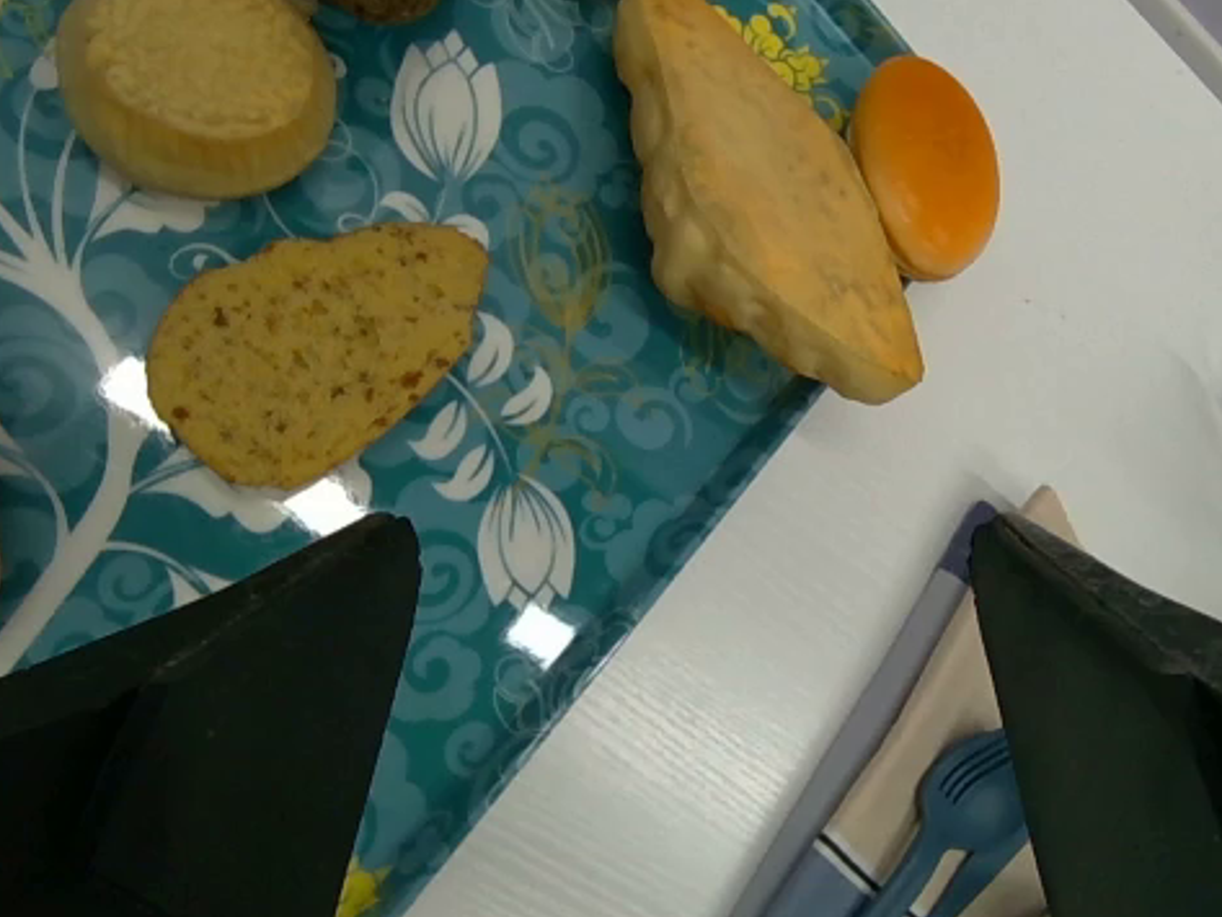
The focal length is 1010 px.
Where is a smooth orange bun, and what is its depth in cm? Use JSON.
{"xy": [923, 148], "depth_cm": 34.4}
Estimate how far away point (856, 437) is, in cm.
37.0
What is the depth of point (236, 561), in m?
0.278
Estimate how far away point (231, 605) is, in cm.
10.4
